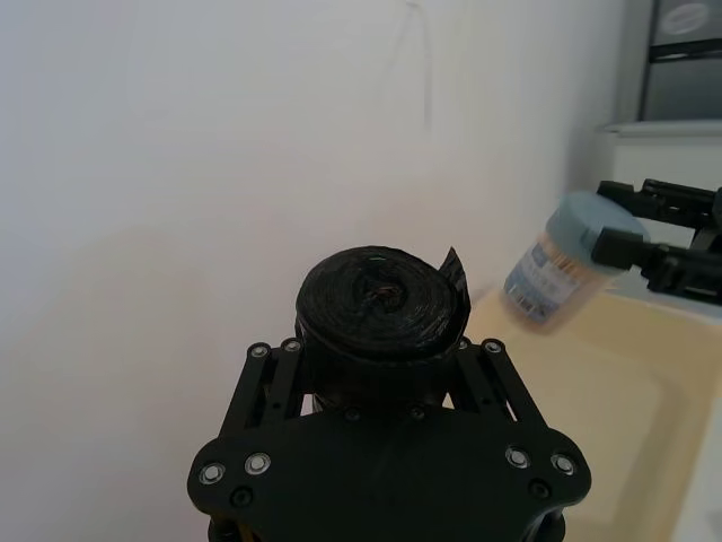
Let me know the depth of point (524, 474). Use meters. 0.096 m
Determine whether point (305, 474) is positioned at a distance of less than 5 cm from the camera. no
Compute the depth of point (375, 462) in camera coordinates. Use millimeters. 99 mm
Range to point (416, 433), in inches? 4.2 in
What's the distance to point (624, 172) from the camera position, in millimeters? 758 mm
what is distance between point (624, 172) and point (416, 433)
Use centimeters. 81.4 cm
